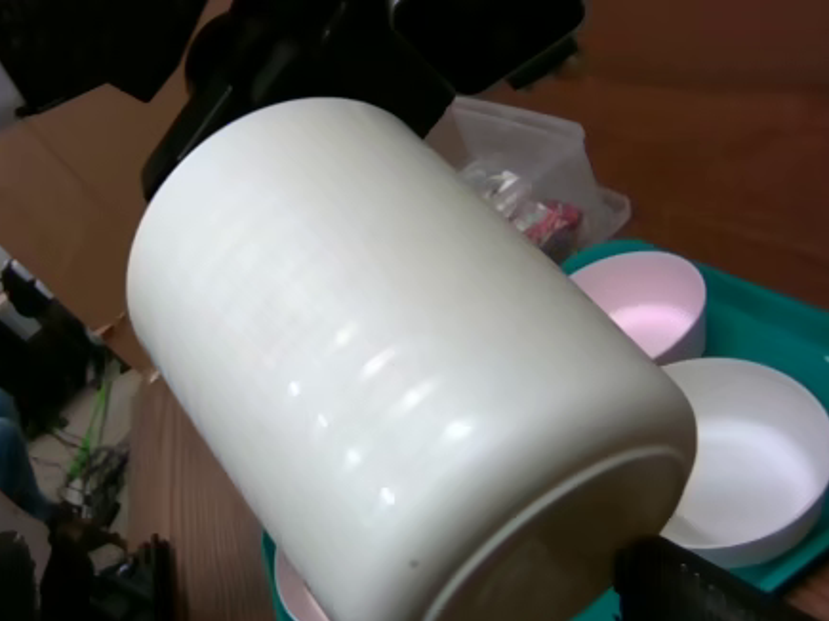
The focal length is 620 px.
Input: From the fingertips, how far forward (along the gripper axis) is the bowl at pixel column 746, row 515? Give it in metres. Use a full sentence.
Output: Along the tool axis, the bowl at pixel column 746, row 515 sits beyond the tool tip by 0.175 meters.
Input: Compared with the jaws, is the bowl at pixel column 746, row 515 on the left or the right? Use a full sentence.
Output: With the gripper as reference, the bowl at pixel column 746, row 515 sits to the right.
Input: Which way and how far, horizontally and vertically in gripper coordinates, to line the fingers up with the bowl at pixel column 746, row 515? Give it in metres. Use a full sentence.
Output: To center the bowl at pixel column 746, row 515 on the tool axis, the gripper moves 0.210 meters to the right and 0.138 meters down.
